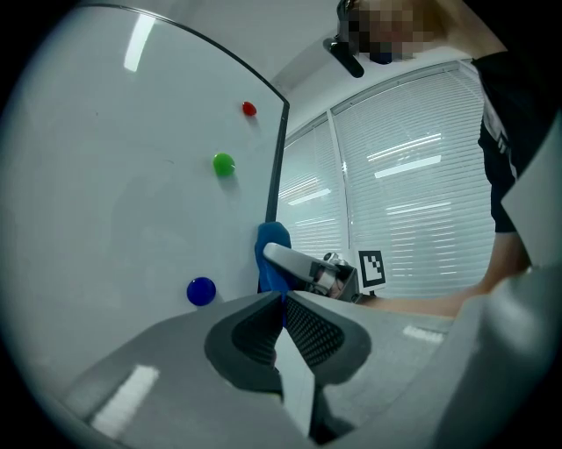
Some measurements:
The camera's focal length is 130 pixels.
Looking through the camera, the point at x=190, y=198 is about 13.9 cm away.
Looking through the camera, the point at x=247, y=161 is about 19.0 cm away.
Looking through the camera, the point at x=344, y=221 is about 54.5 cm away.
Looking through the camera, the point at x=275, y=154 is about 23.2 cm away.
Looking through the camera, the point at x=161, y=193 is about 12.0 cm away.
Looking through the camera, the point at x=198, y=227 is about 14.1 cm away.
